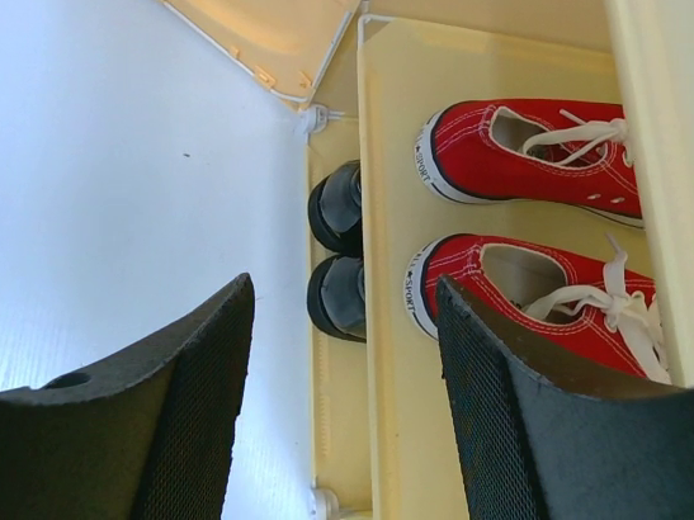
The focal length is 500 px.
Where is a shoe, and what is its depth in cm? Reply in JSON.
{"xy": [558, 151], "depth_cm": 30.5}
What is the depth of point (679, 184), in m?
0.107
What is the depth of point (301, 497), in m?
0.399
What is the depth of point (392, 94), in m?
0.320
